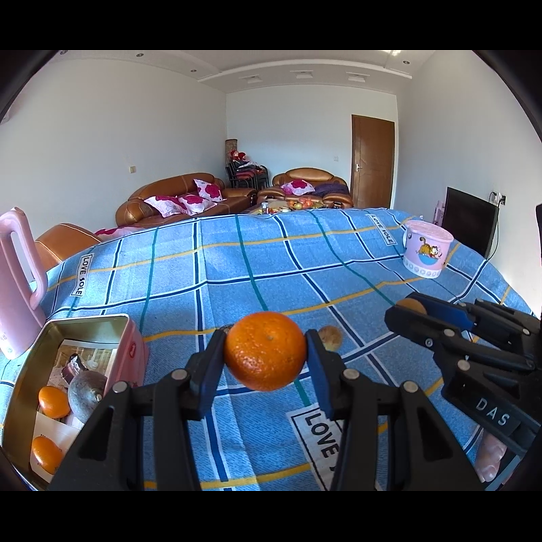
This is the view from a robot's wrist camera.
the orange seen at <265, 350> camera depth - 0.098 metres.
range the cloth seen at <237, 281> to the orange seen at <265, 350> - 0.194 metres.
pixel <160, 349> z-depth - 0.191 metres.
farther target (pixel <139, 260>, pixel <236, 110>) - Pixel <236, 110>.
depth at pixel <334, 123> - 2.998 metres.
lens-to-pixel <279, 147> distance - 3.549 metres.
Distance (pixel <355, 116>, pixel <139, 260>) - 4.526 metres.
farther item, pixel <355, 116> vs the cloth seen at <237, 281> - Pixel <355, 116>.
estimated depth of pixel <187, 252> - 0.324 metres.
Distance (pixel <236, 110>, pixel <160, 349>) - 4.898 metres.
